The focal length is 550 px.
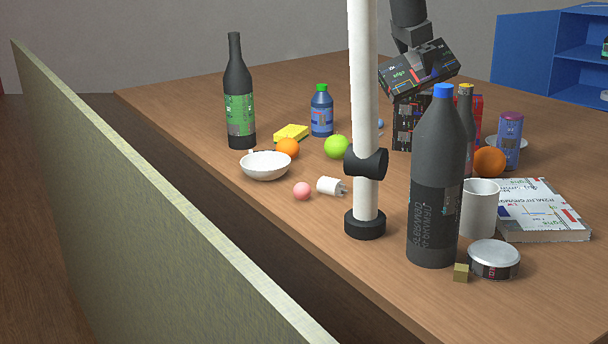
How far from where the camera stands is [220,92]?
198.1cm

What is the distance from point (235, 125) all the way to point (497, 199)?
708 mm

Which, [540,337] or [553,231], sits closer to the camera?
[540,337]

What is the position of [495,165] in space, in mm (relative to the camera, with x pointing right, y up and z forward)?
(427, 15, 1239)

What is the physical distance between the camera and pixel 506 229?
1020mm

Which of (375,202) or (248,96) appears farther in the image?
(248,96)

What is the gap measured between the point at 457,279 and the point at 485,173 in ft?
1.359

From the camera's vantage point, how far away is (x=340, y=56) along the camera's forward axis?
2458 millimetres

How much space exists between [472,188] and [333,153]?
0.400m

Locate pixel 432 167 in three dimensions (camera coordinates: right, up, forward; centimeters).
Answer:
(20.3, 0.7, 87.6)

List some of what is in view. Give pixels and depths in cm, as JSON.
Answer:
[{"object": "can", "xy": [510, 137], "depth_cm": 126.6}, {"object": "book", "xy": [536, 213], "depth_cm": 106.4}, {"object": "bowl", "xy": [265, 164], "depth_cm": 135.3}]

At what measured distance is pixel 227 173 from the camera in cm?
133.8

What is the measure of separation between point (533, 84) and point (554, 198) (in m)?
1.388

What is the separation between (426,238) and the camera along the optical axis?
930 millimetres

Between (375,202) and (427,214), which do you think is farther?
(375,202)

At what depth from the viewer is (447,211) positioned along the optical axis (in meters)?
0.906

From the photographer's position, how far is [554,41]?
230.7 centimetres

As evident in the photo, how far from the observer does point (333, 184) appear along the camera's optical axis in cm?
119.5
